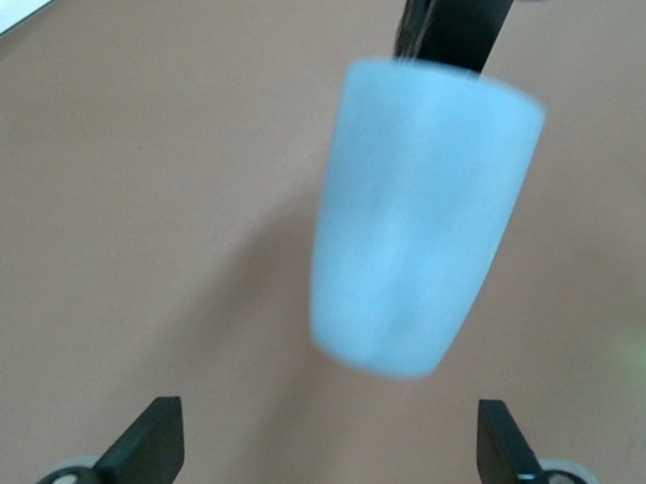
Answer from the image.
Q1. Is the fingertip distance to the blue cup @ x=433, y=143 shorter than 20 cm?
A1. yes

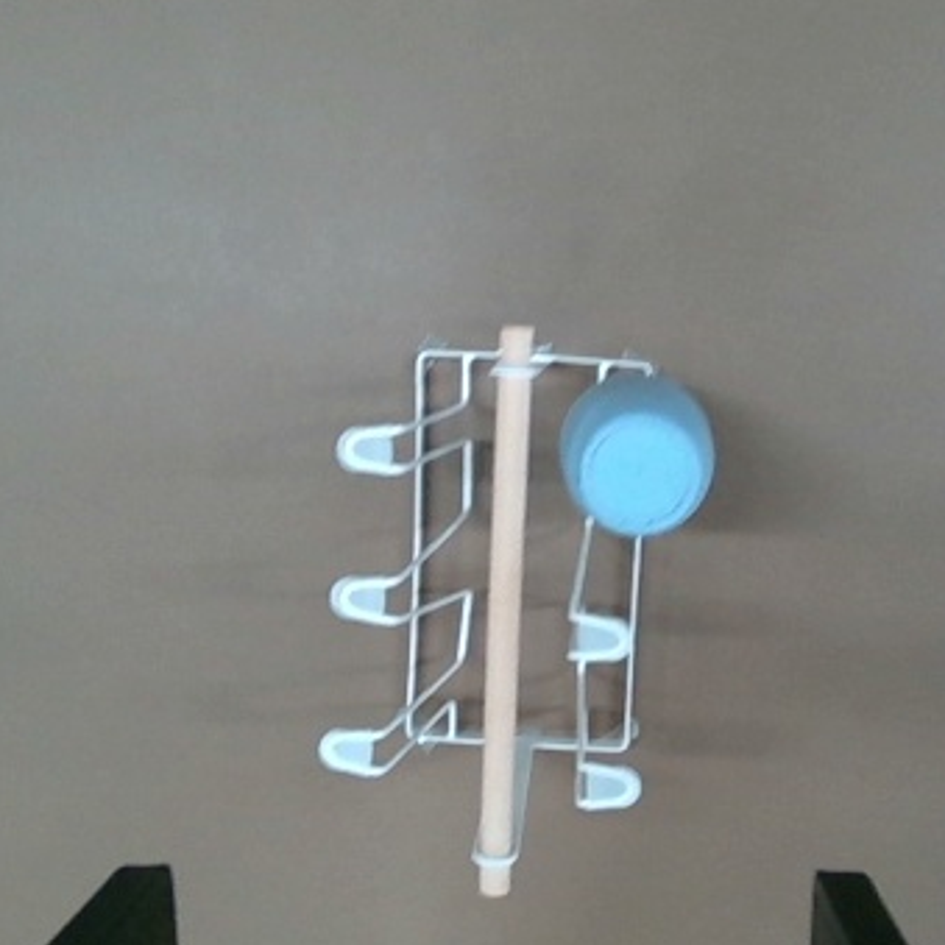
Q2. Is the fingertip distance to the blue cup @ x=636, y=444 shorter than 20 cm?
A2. no

